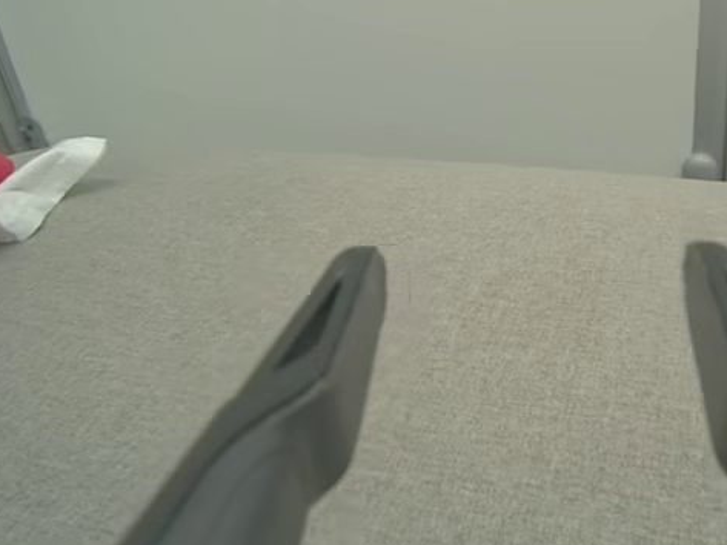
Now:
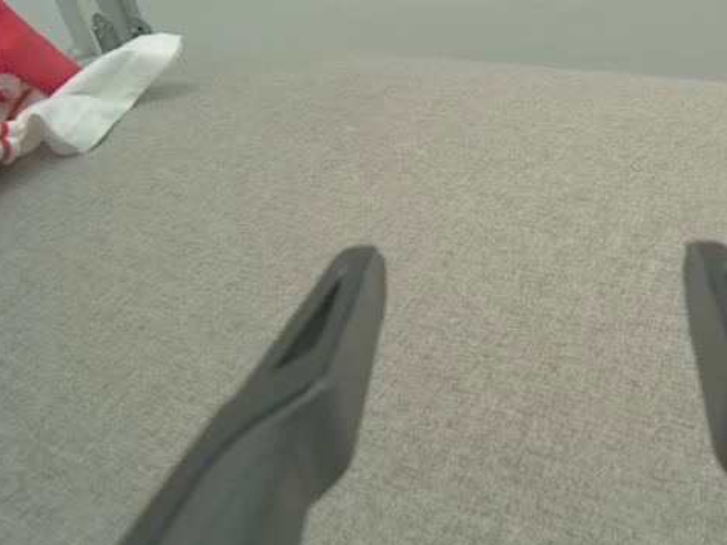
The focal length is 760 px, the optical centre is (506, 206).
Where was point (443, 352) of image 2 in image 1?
hidden
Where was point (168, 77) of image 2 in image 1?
[93, 174]
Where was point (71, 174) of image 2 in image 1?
[14, 258]
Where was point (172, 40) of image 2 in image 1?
[98, 142]
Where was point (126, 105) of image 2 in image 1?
[56, 198]
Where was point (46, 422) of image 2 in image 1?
[34, 444]
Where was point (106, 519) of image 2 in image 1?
[97, 503]
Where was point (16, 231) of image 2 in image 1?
out of view
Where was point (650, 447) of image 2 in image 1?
[496, 419]
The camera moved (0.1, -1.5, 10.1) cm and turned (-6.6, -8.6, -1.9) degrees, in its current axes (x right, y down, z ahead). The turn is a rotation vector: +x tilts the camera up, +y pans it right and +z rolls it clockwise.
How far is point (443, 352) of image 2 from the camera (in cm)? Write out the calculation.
Match in image 1: hidden, so can't triangulate
Depth by eye ≈ 24.2 cm
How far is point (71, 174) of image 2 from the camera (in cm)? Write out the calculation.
Match in image 1: (14, 258)
Lens distortion: small
Without the rotation = (14, 258) rotated by (6.6, 8.6, 1.9) degrees = (163, 156)
Parallax in x = 163 - 71 = 92 px
Pixels from centre = 163 - 506 = -343 px
Depth = (focal length · move right - pixels from centre · move ahead) / parallax = (760 · 0.1 - (-343) · 10.1) / 92 = (76 - (-3464.3)) / 92 = 3540.3 / 92 = 38.5 cm
